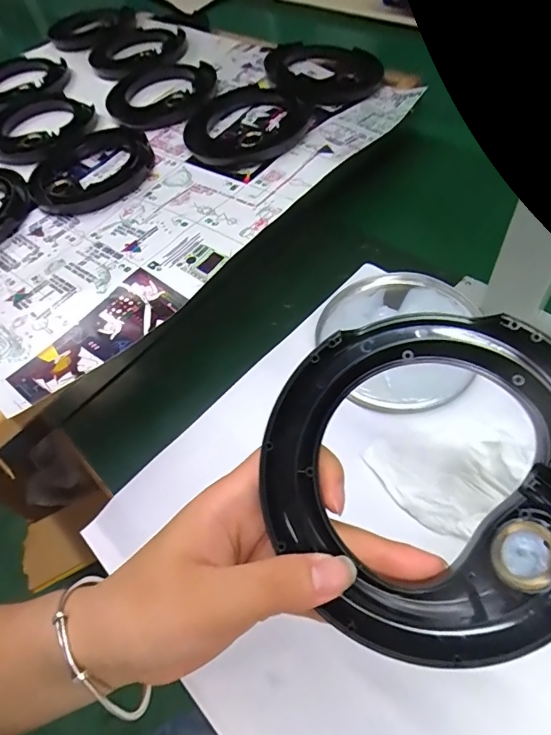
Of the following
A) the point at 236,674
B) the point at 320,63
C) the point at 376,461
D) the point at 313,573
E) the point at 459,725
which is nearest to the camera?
the point at 313,573

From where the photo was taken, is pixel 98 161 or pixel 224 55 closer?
pixel 98 161

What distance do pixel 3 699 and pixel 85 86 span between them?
65.5 centimetres

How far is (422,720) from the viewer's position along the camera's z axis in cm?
24.0

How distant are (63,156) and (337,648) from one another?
0.532 meters

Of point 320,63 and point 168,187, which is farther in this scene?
point 320,63

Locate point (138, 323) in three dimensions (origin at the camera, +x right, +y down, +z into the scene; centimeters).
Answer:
(-10.3, -3.3, 33.8)

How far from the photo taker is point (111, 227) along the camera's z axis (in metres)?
0.416

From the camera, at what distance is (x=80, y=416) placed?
0.391 metres

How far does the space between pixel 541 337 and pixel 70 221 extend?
1.389ft

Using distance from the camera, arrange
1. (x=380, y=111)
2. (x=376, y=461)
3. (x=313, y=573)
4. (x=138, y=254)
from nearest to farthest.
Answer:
(x=313, y=573), (x=376, y=461), (x=138, y=254), (x=380, y=111)

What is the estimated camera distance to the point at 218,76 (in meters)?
0.538

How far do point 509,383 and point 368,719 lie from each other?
0.667 feet

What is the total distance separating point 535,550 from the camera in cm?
16.6

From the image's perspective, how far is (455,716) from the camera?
0.238 m

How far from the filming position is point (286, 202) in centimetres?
39.3

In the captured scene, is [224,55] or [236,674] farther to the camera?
[224,55]

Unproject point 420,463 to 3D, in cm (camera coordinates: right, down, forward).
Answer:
(9.8, 6.5, 30.3)

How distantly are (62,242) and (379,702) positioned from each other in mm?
431

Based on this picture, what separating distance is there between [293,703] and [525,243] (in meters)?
0.320

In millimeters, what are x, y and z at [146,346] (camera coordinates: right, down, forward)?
(-117, -19, 407)

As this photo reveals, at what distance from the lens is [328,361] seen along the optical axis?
180 millimetres

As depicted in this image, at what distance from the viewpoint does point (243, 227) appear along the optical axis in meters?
0.382
